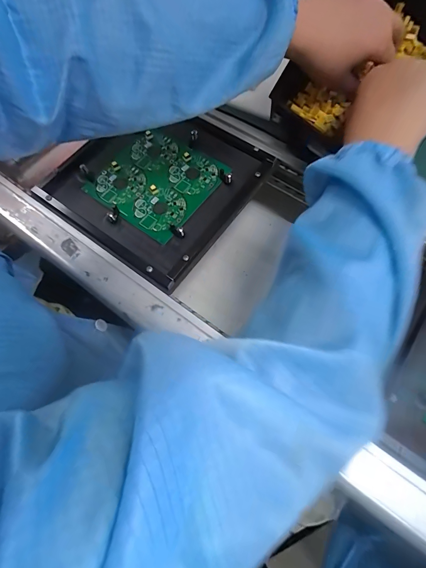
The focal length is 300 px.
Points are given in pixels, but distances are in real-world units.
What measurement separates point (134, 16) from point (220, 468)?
31.3 cm

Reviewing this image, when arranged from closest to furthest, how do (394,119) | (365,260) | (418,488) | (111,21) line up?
(365,260) < (111,21) < (418,488) < (394,119)

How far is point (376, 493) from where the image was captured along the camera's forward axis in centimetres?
26.4

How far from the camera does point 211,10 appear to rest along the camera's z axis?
269mm

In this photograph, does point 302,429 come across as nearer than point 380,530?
Yes

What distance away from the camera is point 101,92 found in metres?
0.258

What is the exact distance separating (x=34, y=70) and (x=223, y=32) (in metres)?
0.166

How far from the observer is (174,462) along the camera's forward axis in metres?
0.124

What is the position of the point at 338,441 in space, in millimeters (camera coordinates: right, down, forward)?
(64, 80, 155)

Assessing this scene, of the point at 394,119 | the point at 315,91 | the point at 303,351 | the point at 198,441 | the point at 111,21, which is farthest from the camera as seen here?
the point at 315,91

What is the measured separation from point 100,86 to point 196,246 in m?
0.180

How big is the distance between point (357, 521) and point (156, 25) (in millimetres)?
662

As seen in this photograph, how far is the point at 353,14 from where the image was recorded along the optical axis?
1.008 ft

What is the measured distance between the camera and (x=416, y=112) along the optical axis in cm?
28.9

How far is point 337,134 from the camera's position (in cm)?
36.1

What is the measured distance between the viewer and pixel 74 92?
0.837ft

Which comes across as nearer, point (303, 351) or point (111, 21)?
point (303, 351)

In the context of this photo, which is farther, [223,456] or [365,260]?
[365,260]

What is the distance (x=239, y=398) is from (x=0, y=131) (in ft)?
0.912

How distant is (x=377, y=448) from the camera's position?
0.274 metres

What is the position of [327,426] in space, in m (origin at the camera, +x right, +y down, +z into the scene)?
(0.057, 0.071, 0.151)

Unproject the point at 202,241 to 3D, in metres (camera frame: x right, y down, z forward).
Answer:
(-0.012, -0.052, 0.369)

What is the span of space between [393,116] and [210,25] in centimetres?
19.8
